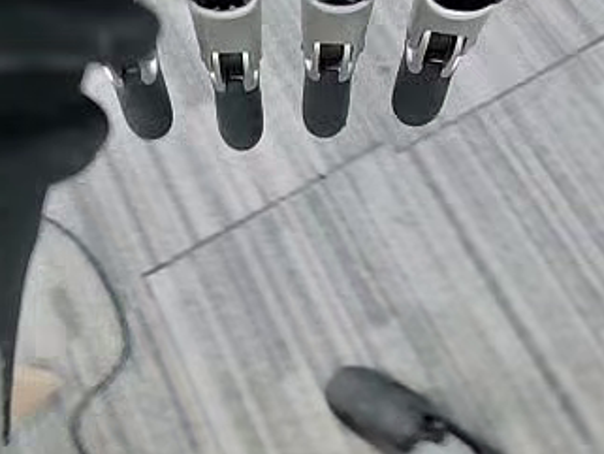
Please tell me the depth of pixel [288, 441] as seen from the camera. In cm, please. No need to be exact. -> Around 57 centimetres.
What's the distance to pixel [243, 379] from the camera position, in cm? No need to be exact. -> Maybe 60 centimetres.
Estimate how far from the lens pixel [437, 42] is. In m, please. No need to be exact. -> Somewhere near 0.15 metres.
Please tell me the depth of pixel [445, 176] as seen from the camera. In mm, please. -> Its depth is about 628 millimetres.
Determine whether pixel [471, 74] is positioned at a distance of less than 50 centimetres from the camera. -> no
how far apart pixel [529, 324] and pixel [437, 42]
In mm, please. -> roughly 476 millimetres
